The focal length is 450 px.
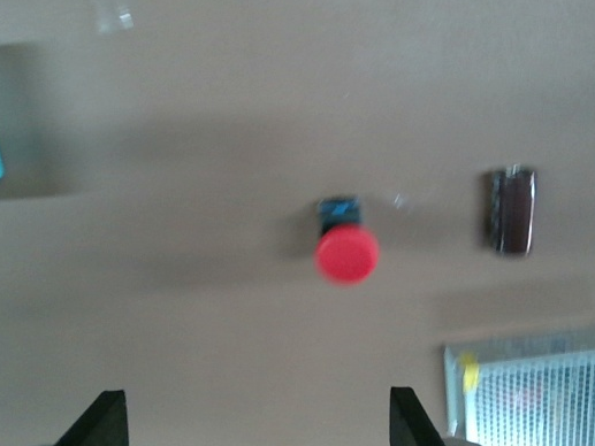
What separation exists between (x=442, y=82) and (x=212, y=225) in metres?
0.202

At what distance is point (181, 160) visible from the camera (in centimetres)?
33.9

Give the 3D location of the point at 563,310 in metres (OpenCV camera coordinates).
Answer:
(0.224, 0.074, 0.376)

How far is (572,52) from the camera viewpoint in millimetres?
310

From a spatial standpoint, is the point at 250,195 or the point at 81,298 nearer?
the point at 250,195

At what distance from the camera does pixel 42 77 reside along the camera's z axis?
0.320 m

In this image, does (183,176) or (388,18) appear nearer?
(388,18)

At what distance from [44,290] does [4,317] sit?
5.1 centimetres

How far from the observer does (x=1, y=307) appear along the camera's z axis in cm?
38.4

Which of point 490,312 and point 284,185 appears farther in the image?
point 490,312

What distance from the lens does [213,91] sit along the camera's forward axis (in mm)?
322

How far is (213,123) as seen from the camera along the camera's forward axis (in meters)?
0.330

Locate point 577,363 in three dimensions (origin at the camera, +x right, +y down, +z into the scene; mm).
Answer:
(220, 111, 351)

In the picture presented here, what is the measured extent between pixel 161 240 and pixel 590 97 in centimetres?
33.8

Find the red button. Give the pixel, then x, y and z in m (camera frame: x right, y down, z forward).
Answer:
[349, 251], at (0.032, 0.018, 0.279)

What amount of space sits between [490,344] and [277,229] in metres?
0.206

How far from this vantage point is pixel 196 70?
1.042 ft

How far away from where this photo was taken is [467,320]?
0.380m
